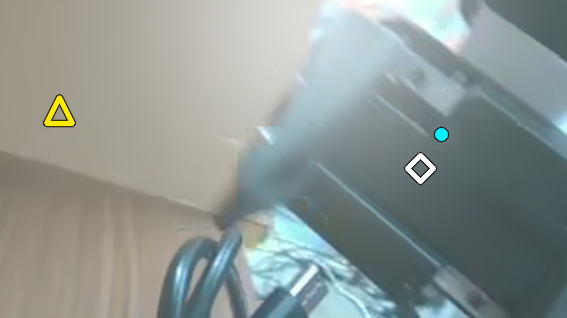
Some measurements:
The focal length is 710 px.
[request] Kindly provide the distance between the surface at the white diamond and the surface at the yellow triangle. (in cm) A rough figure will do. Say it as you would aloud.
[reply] sixty-nine centimetres
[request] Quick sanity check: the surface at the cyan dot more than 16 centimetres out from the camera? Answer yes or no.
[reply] yes
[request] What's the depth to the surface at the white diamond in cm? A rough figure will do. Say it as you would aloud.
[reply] twenty-two centimetres
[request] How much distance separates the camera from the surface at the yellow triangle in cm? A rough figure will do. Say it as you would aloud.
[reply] eighty-three centimetres
